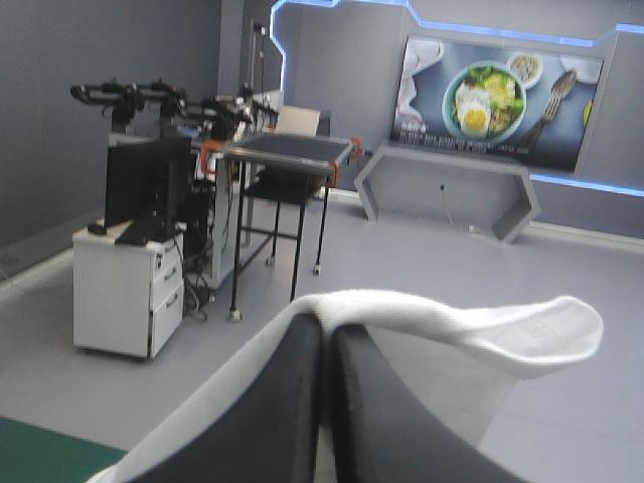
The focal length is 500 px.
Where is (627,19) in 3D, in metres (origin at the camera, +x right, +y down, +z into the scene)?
(2.741, -1.779, 4.485)

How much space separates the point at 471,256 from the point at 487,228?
86.7cm

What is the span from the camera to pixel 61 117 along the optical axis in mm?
2832

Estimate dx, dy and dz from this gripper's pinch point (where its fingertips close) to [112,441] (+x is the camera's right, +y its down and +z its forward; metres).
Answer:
(-0.788, 0.809, 1.769)

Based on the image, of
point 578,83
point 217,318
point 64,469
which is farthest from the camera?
point 578,83

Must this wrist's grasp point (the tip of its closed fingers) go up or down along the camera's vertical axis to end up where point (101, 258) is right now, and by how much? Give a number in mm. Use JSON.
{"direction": "down", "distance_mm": 142}

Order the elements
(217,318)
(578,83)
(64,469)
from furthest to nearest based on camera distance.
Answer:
(578,83) > (217,318) > (64,469)

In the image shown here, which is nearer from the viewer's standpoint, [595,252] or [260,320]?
[260,320]

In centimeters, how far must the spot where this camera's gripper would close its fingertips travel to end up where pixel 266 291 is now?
313.9

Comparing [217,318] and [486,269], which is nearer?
[217,318]

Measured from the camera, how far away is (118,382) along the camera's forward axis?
7.230 feet

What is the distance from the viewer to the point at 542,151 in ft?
16.221

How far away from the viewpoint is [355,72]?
4.851 m

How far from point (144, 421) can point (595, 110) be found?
183.99 inches

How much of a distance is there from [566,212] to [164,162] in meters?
4.317

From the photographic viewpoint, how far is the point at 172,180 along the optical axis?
2.293 metres

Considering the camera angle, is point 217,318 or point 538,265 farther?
point 538,265

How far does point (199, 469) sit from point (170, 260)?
2419mm

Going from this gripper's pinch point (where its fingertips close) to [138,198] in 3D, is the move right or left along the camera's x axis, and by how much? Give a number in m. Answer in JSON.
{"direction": "left", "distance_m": 0.815}

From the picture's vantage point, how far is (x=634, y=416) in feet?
8.423

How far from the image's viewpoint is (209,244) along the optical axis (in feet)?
9.585

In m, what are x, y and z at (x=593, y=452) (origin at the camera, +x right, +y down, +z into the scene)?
(1.235, 1.064, 2.275)

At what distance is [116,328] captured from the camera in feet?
7.586

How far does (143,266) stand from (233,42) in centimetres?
318.7

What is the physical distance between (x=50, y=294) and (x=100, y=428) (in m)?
1.178

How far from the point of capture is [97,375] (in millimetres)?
2228

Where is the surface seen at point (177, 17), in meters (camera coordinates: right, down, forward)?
(-1.121, -1.569, 3.917)
